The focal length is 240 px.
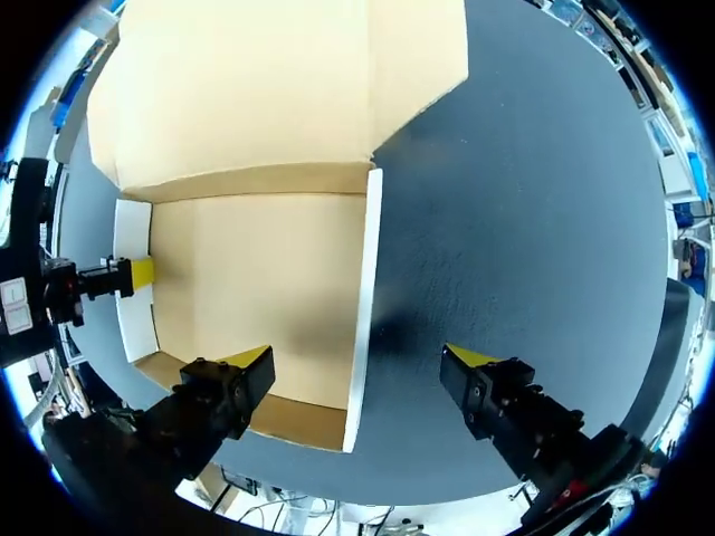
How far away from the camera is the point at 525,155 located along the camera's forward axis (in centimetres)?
12.2

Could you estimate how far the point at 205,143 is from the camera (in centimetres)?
13.7

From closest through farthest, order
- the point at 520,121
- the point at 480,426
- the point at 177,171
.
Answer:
1. the point at 480,426
2. the point at 520,121
3. the point at 177,171

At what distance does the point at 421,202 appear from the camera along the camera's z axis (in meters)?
0.130

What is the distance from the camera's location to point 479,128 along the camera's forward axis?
0.123m

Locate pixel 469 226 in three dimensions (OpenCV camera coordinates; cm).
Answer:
(6.5, -2.5, 12.8)

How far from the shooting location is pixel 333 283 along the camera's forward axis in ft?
0.438

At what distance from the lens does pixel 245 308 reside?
0.138m

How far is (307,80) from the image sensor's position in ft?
0.425

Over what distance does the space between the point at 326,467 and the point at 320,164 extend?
21.8cm

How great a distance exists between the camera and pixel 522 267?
0.416 ft

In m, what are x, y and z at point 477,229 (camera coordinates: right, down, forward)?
(0.071, -0.024, 0.128)

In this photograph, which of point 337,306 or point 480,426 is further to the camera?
point 337,306

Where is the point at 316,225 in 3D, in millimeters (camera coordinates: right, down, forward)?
(-25, -25, 131)

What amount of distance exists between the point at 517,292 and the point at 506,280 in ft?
0.041

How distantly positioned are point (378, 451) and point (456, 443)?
0.204 feet

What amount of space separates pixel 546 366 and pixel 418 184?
168mm

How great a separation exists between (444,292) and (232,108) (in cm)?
20.5

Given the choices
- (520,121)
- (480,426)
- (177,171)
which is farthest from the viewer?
(177,171)

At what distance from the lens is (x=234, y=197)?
0.132 metres

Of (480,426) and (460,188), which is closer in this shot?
(480,426)

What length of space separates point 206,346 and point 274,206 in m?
0.119

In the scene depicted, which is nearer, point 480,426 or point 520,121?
point 480,426
